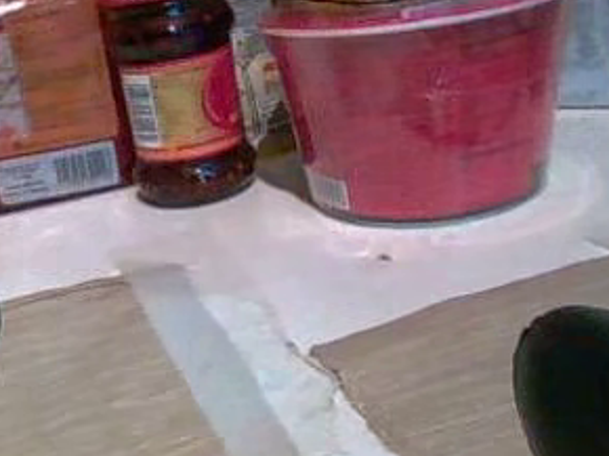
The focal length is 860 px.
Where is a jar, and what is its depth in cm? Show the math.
Pixel: (171, 17)
Edges: (125, 94), (233, 77)
Size in pixels = √((233 − 125)² + (94 − 77)²) = 109 px
Physical size ≈ 5.0 cm
Distance from the camera = focal length × physical size ÷ size in pixels = 860 × 5.0 ÷ 109 = 39.4 cm
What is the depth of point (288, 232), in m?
0.36
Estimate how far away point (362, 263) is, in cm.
32.3
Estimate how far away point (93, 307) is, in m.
0.32
